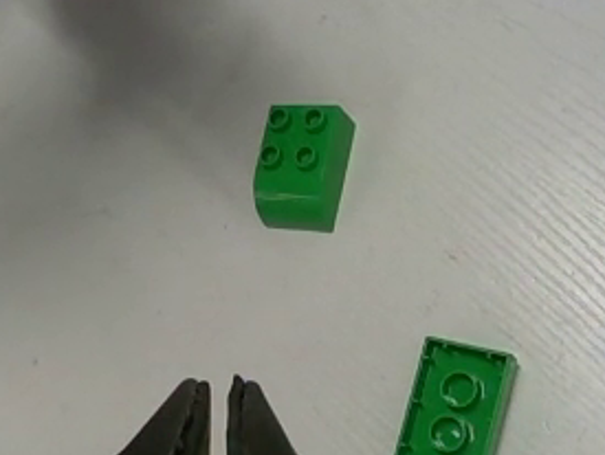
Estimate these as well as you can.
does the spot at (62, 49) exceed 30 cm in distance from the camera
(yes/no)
yes

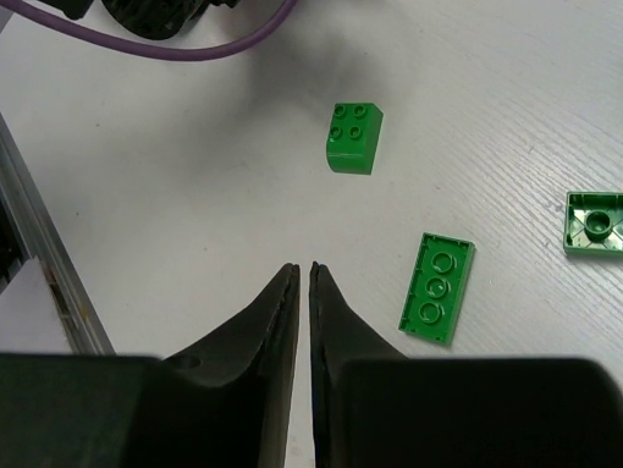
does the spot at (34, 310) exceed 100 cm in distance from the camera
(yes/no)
no

